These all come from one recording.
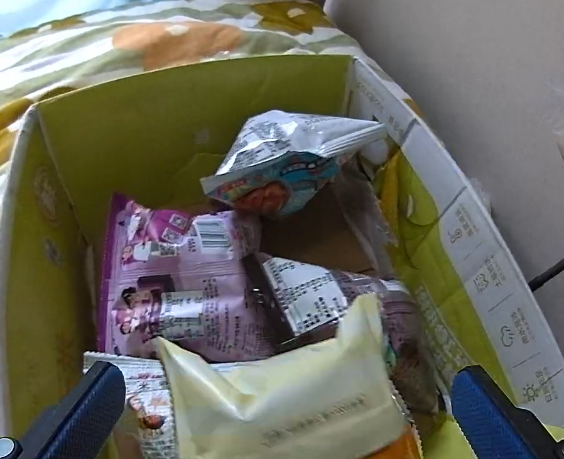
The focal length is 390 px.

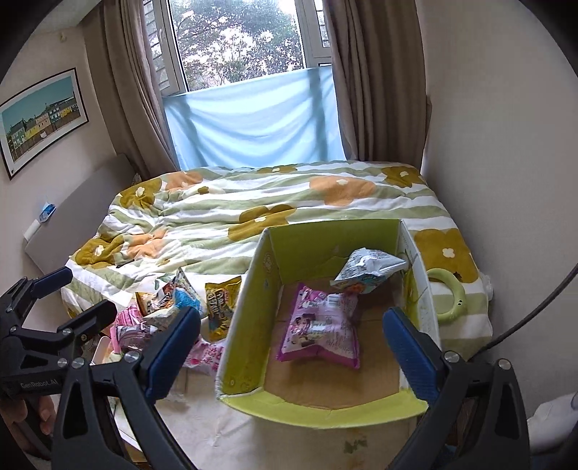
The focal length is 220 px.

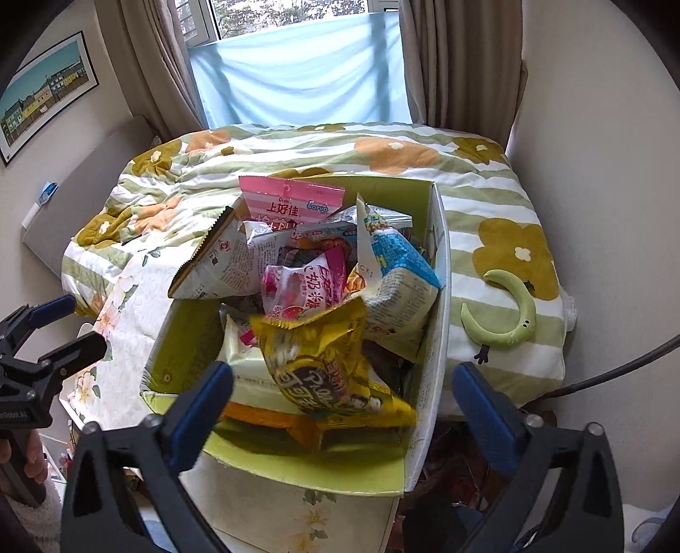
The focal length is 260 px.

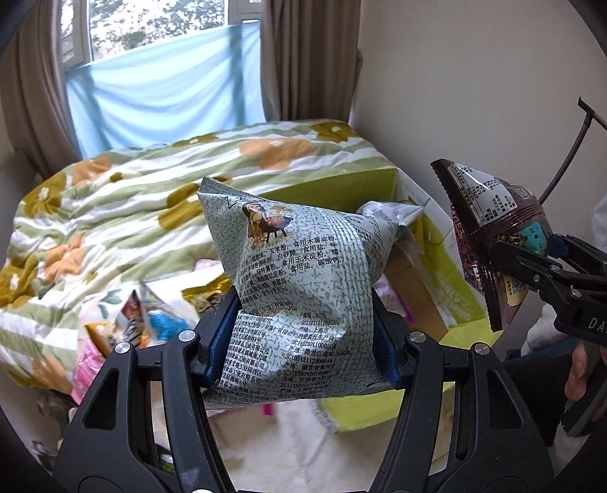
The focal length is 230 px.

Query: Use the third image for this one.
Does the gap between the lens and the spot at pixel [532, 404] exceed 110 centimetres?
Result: no
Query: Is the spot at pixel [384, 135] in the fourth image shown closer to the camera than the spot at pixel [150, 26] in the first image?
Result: no
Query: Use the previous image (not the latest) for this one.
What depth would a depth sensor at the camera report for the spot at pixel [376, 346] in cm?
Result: 23.1
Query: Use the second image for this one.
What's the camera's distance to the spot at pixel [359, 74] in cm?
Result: 89.0
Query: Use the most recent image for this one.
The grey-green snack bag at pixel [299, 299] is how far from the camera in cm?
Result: 7.8
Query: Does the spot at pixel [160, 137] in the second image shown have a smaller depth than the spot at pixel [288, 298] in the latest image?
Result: no
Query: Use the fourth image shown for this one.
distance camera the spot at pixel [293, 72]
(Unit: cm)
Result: 105.7
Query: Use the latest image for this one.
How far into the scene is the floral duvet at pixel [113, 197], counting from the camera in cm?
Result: 69.5
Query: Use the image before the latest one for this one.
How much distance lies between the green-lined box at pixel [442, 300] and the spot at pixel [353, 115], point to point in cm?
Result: 142.5
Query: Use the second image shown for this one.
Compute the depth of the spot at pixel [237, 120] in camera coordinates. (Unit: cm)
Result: 132.7
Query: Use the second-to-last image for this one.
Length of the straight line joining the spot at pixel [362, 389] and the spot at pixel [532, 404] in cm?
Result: 73.3
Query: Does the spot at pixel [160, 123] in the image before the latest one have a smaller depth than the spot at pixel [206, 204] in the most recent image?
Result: no
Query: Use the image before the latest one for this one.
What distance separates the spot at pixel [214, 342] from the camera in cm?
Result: 28.7
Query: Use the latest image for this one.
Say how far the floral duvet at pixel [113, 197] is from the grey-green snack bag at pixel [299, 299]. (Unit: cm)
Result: 98.6
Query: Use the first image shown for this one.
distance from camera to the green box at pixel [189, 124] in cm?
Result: 28.3
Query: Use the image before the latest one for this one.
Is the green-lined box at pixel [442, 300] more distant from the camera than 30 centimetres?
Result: no
